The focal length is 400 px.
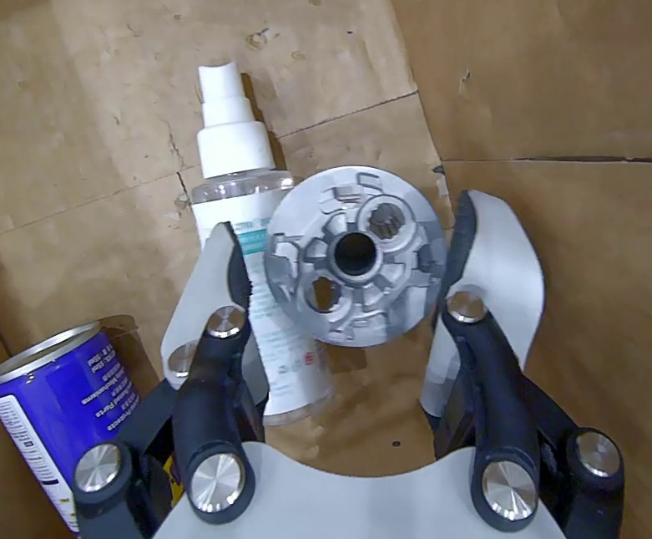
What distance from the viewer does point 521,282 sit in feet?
0.288

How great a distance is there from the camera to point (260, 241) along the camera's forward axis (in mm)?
144

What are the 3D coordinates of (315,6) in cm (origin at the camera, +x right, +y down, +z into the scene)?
(-0.7, -10.5, 15.2)

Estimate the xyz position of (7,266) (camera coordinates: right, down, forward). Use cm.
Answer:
(-14.2, -0.1, 19.4)

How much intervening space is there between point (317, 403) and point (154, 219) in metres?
0.103

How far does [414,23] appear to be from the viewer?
0.437 ft

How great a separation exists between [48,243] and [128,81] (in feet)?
0.261

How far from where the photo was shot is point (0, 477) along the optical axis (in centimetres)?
18.9

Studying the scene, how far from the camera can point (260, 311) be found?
5.89 inches

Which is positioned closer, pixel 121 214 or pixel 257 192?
pixel 257 192

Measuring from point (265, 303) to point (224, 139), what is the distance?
0.197ft

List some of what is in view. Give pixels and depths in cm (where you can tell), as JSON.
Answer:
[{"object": "blue can", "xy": [46, 397], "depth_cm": 16.1}, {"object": "clear spray bottle", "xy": [234, 158]}]

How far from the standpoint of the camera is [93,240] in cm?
18.7

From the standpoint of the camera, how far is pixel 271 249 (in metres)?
0.137

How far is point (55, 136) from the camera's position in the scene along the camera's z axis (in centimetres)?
17.5
